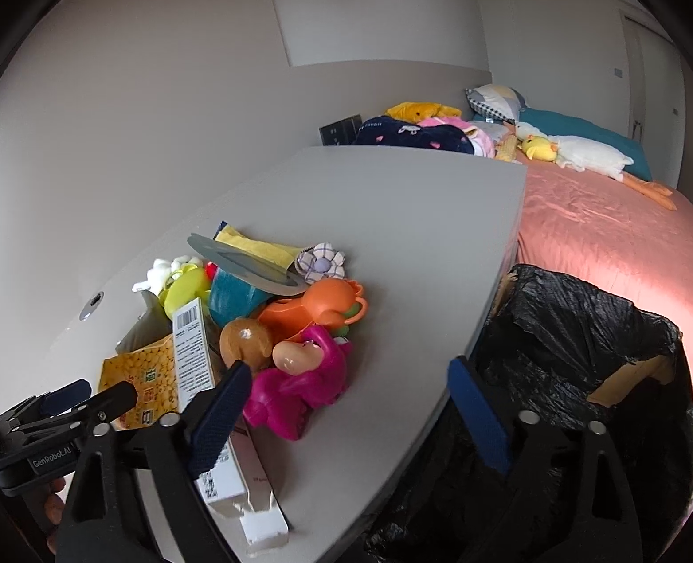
**Give me the range from the camera to pixel column 196, row 176. Give it in cm.**
42.8 centimetres

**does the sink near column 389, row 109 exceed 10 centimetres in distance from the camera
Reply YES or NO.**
not in this picture

**Which is more close to camera, pixel column 542, row 285 or pixel column 405, row 90?**
pixel column 542, row 285

**How far is the black bag near column 570, row 344 from where the picture was taken in cm?**
29.2 centimetres

